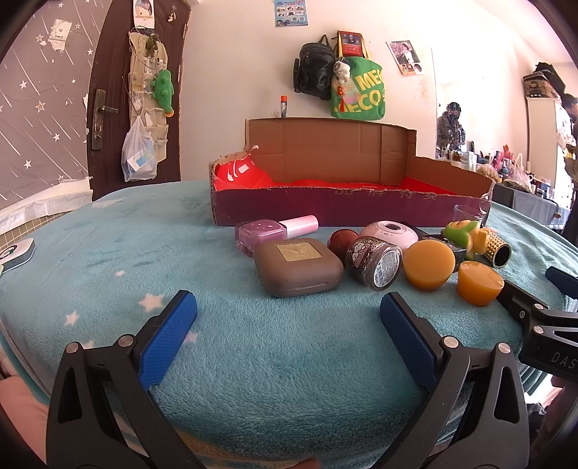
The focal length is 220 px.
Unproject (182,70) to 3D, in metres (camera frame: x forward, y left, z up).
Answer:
(1.110, 0.717, 1.101)

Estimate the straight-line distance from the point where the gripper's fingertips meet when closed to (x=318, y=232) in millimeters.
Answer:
94

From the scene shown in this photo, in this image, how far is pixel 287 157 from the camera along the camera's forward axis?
0.445 m

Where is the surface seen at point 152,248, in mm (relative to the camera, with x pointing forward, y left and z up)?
(173, 120, -16)

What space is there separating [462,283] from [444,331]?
4.0cm

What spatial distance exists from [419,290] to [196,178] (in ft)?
4.963

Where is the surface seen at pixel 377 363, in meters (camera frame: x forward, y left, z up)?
(0.075, -0.037, -0.055)

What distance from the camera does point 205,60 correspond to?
3.577 feet

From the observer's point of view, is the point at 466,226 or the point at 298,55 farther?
the point at 298,55

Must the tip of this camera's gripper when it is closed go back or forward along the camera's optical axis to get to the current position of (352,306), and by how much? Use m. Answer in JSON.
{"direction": "back", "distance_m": 0.018}

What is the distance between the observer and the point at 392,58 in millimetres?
1023

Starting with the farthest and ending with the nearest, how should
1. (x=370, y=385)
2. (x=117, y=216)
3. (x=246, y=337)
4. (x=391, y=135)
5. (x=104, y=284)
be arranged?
(x=391, y=135)
(x=117, y=216)
(x=104, y=284)
(x=246, y=337)
(x=370, y=385)

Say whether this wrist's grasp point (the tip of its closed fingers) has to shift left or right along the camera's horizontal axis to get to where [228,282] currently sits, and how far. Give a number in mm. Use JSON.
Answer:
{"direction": "left", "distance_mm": 37}

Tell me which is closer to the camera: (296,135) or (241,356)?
(241,356)

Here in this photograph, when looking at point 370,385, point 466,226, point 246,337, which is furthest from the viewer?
point 466,226

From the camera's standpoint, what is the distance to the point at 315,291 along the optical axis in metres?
0.121

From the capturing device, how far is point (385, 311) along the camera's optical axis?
98 mm

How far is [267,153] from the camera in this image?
1.449 feet

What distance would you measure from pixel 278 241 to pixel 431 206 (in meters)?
0.180

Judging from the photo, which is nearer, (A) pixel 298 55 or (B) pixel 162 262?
(B) pixel 162 262

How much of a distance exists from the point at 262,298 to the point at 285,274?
2.0cm

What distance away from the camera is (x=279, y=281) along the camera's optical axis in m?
0.115

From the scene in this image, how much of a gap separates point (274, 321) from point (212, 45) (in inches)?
65.76

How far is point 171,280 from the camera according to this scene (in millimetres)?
130

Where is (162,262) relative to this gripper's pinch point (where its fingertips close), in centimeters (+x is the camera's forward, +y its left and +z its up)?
(2.2, 9.7, 1.0)

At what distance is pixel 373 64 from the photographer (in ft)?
3.111

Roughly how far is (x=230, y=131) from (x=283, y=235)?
4.331 ft
